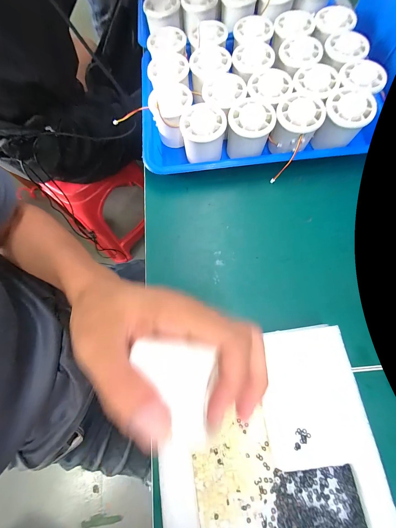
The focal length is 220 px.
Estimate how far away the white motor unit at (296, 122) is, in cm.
28.2
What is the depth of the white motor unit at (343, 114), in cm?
28.4
